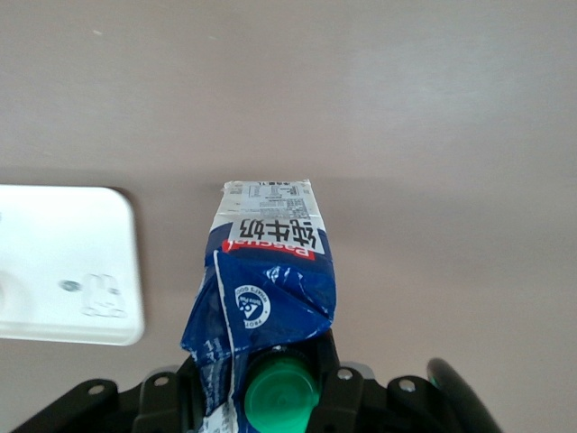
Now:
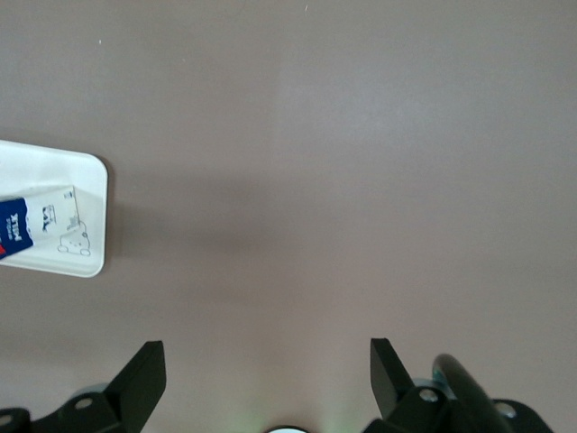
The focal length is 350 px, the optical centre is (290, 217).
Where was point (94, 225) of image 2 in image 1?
[123, 277]
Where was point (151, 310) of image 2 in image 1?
hidden
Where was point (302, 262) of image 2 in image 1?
[407, 297]
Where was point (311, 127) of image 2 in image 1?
[404, 106]
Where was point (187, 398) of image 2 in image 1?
out of view
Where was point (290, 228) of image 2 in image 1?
[386, 253]
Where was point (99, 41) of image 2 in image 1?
[97, 33]
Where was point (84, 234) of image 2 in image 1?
[113, 290]
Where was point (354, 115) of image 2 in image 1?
[468, 78]
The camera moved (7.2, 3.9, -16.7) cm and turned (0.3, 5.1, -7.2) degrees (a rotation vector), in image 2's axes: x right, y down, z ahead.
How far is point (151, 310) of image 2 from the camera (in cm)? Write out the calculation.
Same point in image 1: hidden, so can't triangulate
Estimated depth ≈ 64.7 cm
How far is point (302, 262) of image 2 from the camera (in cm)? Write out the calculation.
Same point in image 1: (407, 297)
Lens distortion: small
Without the rotation = (407, 297) rotated by (-0.3, -5.1, 7.2) degrees = (363, 309)
Disparity in x = 363 − 302 = 61 px
Pixels from centre = 363 − 290 = 73 px
Depth = (focal length × move right − pixels from centre × move ahead) / disparity = (350 × 7.2 − 73 × (-16.7)) / 61 = (2520 − (-1219.1)) / 61 = 3739.1 / 61 = 61.3 cm
